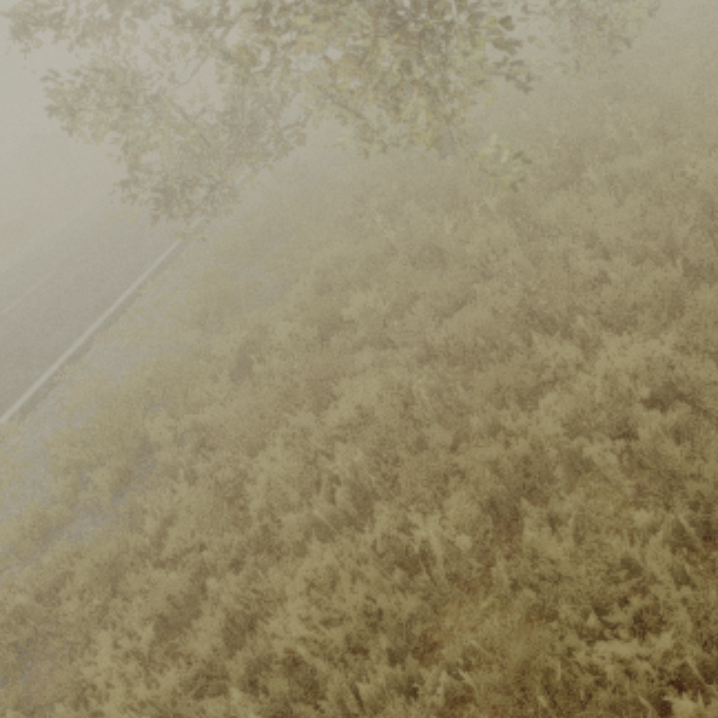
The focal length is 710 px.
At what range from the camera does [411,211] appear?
1083 centimetres

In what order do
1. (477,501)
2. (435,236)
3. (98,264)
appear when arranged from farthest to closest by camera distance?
(98,264), (435,236), (477,501)

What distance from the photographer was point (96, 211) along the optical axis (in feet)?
70.5

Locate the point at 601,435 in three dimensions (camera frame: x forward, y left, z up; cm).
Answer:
(558, -191, -56)

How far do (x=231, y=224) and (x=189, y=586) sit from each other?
31.1 feet

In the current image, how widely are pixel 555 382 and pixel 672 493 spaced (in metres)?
1.98

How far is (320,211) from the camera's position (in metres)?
13.0

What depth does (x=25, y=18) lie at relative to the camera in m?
9.18

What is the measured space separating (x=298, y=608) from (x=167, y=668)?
3.89 ft

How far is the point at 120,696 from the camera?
5.37 meters

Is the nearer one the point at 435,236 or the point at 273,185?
the point at 435,236

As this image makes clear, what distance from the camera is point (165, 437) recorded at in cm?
818

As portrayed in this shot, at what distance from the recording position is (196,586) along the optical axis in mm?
6380

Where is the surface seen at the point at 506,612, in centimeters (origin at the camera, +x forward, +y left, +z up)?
(511, -102, -165)

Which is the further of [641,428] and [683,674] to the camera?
[641,428]

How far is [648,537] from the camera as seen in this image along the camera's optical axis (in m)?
4.53

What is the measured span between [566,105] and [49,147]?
2873 centimetres

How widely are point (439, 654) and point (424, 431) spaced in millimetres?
1879

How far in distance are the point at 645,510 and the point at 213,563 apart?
3.63m

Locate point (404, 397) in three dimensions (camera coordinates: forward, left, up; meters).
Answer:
(7.23, -0.48, -0.33)

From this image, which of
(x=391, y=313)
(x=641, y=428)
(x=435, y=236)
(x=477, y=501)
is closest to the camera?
(x=641, y=428)

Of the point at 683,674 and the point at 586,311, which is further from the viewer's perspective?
the point at 586,311

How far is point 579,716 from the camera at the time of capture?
13.9 feet
